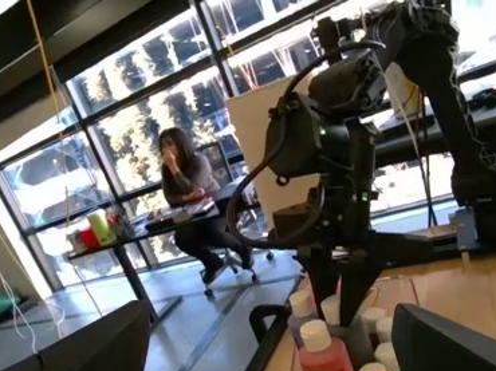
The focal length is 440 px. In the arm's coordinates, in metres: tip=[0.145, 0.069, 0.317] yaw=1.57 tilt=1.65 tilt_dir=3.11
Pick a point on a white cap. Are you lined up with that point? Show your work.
White cap: pixel (313, 330)
Spot straight below the gripper: below the picture
Error right in the picture ≈ 0.020 m
Error up in the picture ≈ 0.299 m
Picture right, in the arm's axes = (cos(yaw), sin(yaw)) = (cos(1.57), sin(1.57)) = (0.001, 1.000)
Picture up, in the arm's axes = (-sin(yaw), cos(yaw)) = (-1.000, 0.001)
Move = error right * picture right + error up * picture up = 0.020 * (0.001, 1.000) + 0.299 * (-1.000, 0.001) = (-0.299, 0.020) m
Target = tip + move = (0.145, 0.069) + (-0.299, 0.020) = (-0.154, 0.089) m
Length of the move = sqrt((-0.299)^2 + 0.020^2) = 0.300 m
Lined up (within 0.02 m)? 0.300 >= 0.02, so no
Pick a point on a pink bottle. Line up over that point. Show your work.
Pink bottle: pixel (325, 360)
Spot straight below the gripper: below the picture
Error right in the picture ≈ 0.021 m
Error up in the picture ≈ 0.286 m
Picture right, in the arm's axes = (cos(yaw), sin(yaw)) = (cos(1.57), sin(1.57)) = (0.001, 1.000)
Picture up, in the arm's axes = (-sin(yaw), cos(yaw)) = (-1.000, 0.001)
Move = error right * picture right + error up * picture up = 0.021 * (0.001, 1.000) + 0.286 * (-1.000, 0.001) = (-0.286, 0.021) m
Target = tip + move = (0.145, 0.069) + (-0.286, 0.021) = (-0.141, 0.090) m
Length of the move = sqrt((-0.286)^2 + 0.021^2) = 0.287 m
Lined up already (within 0.02 m)? 0.287 >= 0.02, so no
